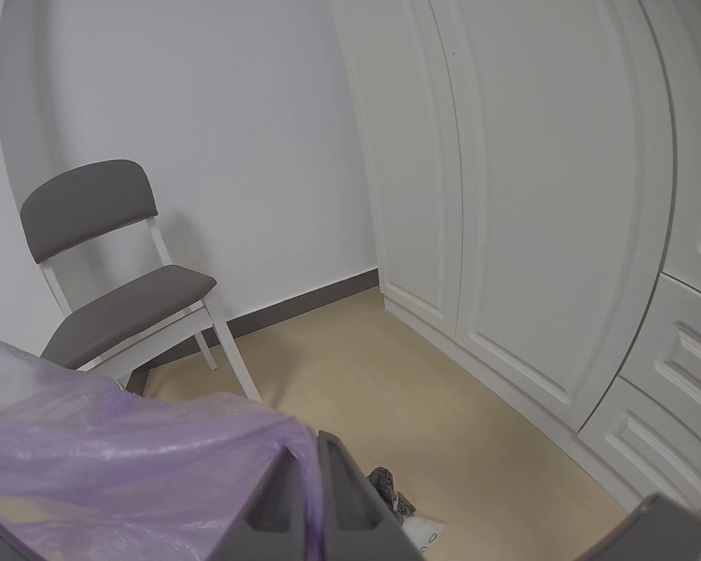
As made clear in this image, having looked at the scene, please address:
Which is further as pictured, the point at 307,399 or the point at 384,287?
the point at 384,287

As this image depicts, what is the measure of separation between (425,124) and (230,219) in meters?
0.711

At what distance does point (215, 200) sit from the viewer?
80.6 centimetres

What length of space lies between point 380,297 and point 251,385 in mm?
749

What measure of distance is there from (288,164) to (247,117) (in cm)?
23.2

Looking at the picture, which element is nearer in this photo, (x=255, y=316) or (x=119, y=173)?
(x=119, y=173)

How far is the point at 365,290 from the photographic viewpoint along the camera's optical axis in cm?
123.2

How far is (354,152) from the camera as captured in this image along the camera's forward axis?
1.001 metres

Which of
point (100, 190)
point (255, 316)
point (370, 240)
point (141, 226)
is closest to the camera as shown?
point (100, 190)

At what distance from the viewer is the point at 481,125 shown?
425 millimetres

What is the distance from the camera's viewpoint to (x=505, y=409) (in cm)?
54.8

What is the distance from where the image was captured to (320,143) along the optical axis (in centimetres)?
92.5

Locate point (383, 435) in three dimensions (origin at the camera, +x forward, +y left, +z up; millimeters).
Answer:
(538, -90, -371)

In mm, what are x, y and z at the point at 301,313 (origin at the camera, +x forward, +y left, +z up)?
(1103, 222, -150)

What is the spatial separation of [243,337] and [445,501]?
924 millimetres

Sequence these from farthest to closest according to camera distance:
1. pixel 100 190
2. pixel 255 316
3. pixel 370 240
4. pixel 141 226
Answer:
pixel 370 240 > pixel 255 316 > pixel 141 226 > pixel 100 190

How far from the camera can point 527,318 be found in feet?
1.524

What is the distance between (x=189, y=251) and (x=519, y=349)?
105.7cm

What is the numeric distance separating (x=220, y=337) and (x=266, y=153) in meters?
0.706

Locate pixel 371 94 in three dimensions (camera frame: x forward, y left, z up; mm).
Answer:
(649, -79, 544)

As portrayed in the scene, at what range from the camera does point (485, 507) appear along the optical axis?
0.346 metres

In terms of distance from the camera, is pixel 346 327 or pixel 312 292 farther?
pixel 312 292

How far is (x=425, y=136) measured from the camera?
1.838ft
